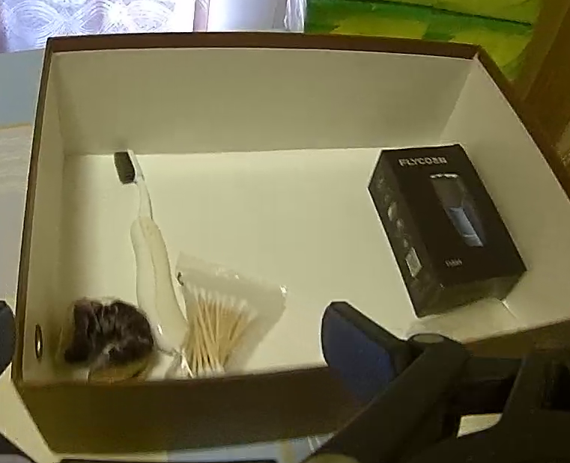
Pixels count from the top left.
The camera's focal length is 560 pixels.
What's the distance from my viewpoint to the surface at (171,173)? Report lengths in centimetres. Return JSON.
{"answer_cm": 43.0}
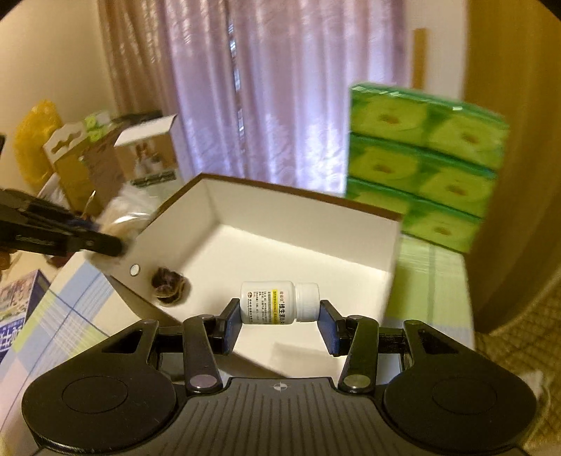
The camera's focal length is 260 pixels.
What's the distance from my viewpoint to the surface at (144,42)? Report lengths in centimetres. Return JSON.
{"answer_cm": 108.0}
